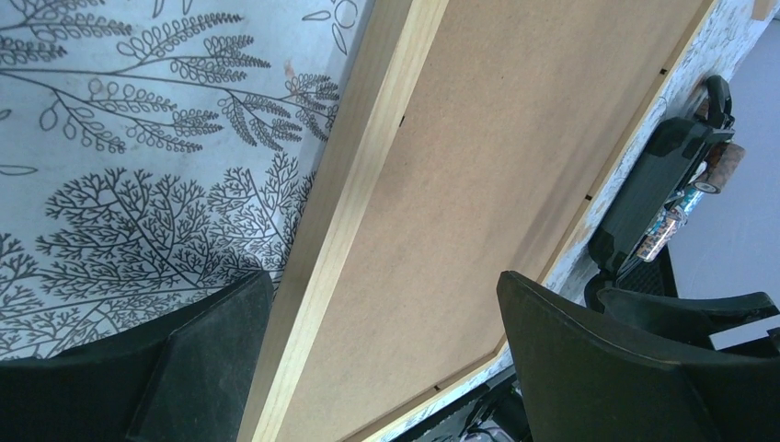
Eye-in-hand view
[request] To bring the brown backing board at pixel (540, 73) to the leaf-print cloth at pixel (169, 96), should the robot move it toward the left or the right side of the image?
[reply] Left.
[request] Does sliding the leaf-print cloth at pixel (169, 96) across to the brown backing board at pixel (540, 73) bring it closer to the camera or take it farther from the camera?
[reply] Farther.
